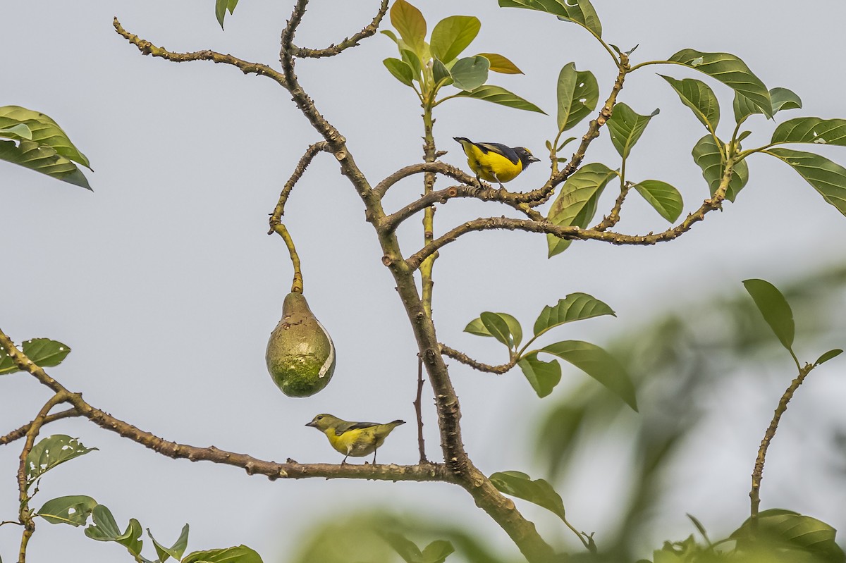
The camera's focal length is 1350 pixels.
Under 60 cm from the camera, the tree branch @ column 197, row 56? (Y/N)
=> N
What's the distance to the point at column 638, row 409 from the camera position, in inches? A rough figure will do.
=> Approximately 32 in
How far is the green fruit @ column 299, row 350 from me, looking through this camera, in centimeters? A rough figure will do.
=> Approximately 143 cm
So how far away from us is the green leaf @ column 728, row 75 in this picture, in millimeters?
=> Approximately 1377 mm
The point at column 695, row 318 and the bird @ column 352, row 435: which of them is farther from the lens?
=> The bird @ column 352, row 435
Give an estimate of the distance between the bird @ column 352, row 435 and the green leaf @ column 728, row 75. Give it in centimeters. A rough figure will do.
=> Approximately 60 cm
